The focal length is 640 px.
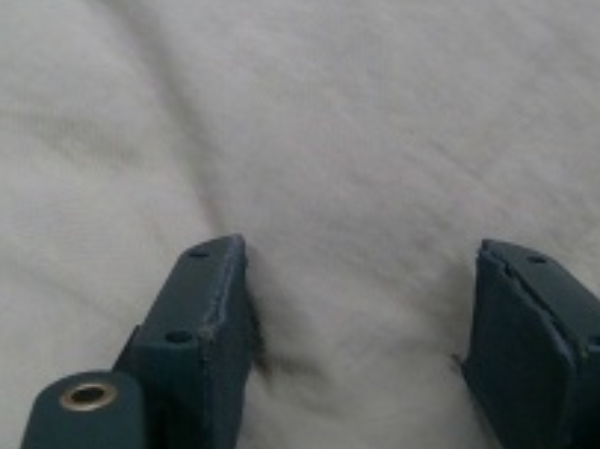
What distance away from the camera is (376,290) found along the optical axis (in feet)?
0.369

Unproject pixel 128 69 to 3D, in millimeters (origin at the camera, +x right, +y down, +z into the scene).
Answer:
(-39, -35, 150)

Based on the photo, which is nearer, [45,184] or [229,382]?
[229,382]

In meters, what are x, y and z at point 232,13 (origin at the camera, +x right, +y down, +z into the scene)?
(-0.016, -0.050, 0.157)

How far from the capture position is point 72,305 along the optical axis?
4.64 inches

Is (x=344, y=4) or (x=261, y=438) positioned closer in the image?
(x=261, y=438)

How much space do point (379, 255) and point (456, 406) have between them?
30 millimetres

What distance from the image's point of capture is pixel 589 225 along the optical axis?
114mm

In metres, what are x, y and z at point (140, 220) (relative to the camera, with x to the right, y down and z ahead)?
(-0.032, -0.001, 0.129)

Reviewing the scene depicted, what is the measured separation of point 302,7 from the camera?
158mm

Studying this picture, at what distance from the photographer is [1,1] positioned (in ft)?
0.547

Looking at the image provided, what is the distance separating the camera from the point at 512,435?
8.5 cm

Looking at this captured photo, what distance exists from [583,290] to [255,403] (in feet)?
0.173

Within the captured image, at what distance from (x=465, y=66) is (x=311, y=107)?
0.035 metres

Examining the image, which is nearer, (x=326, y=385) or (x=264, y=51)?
(x=326, y=385)

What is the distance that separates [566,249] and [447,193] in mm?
24

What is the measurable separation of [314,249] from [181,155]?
38 millimetres

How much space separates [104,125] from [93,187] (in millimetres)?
16

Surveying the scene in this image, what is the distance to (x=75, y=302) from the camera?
11.8 centimetres

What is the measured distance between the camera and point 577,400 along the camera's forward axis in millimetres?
71

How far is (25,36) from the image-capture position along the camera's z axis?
0.159m
